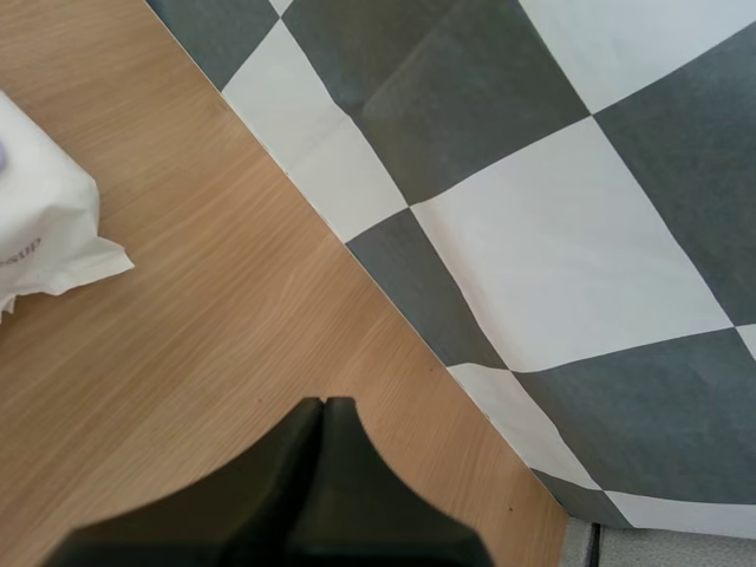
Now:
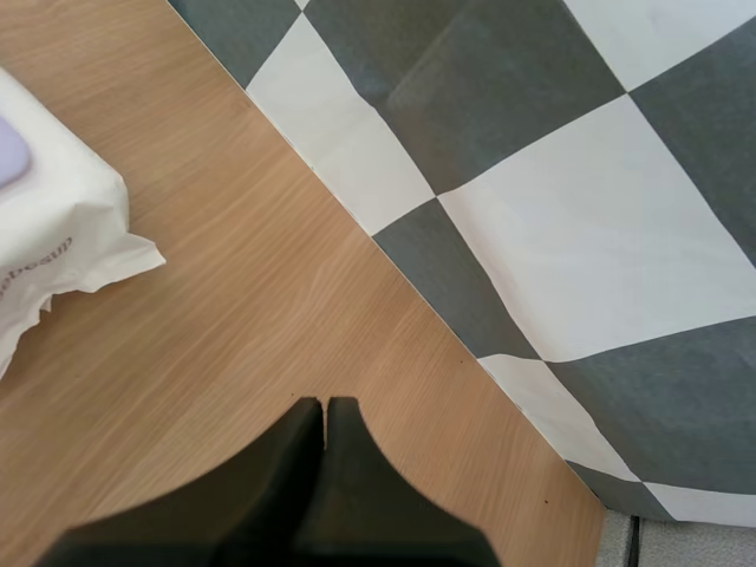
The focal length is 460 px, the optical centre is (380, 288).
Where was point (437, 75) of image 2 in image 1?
[412, 87]
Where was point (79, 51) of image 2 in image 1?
[48, 45]
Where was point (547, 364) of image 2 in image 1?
[514, 374]
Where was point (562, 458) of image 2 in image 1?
[527, 466]
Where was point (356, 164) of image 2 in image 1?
[330, 171]
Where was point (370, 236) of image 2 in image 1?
[343, 243]
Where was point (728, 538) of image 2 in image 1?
[681, 544]
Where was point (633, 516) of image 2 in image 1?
[594, 524]
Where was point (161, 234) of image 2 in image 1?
[128, 235]
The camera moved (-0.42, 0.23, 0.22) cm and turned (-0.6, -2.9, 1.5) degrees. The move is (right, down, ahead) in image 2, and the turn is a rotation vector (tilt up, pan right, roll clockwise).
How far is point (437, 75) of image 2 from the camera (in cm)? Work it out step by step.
Match in image 1: (412, 87)
Lens distortion: small
With the camera's turn undone = (412, 87) rotated by (0.6, 2.9, -1.5) degrees = (430, 79)
Disparity in x = 430 - 437 = -7 px, too small to triangulate
Estimated depth ≈ 26.4 cm
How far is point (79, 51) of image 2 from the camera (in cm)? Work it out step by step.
Match in image 1: (48, 45)
Lens distortion: small
With the camera's turn undone = (48, 45) rotated by (0.6, 2.9, -1.5) degrees = (75, 56)
Disparity in y = 56 - 51 = 5 px, too small to triangulate
Estimated depth ≈ 29.8 cm
